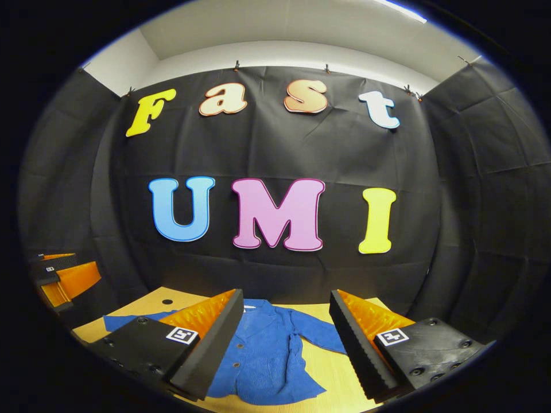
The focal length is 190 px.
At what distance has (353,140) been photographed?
0.710 meters

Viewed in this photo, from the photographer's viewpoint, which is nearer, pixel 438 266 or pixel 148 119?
pixel 438 266

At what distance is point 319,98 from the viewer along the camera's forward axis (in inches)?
28.94

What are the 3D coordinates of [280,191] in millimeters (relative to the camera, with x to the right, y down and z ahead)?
(18, -64, 699)

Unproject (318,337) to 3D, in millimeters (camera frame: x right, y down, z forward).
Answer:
(140, 509, 462)

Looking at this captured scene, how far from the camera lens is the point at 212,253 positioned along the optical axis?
722 mm

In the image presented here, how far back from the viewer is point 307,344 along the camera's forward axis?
0.430 m

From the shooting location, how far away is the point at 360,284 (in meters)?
0.694

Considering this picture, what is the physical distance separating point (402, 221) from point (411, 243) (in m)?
0.142

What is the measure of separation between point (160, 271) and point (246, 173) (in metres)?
0.688

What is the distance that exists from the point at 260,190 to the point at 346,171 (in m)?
0.360

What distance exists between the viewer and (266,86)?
739mm

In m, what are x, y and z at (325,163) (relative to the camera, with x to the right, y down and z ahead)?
(0.201, -0.200, 0.703)

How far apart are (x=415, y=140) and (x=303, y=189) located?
0.711 m

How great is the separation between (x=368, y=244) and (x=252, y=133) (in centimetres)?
71.5

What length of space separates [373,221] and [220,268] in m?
0.687

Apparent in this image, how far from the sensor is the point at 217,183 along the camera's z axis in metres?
0.712

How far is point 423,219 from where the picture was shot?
671 millimetres

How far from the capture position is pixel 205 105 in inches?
28.88
